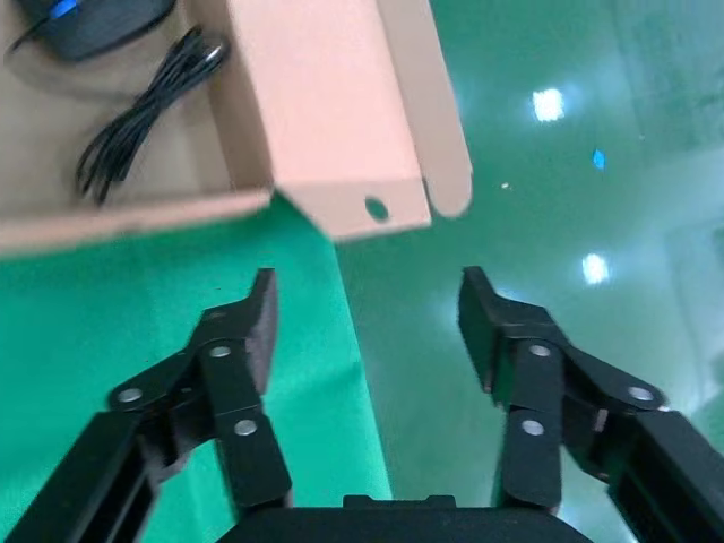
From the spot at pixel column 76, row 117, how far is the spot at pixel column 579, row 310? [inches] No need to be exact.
They're about 18 in apart.
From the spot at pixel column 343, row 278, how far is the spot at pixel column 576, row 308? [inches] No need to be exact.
They're about 10 in apart.
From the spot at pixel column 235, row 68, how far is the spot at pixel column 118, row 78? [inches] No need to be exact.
They're about 3 in apart.
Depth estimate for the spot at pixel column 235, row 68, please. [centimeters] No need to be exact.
30 cm.
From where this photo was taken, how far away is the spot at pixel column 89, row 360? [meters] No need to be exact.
Maybe 0.26 m.
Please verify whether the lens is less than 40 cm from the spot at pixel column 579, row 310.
no
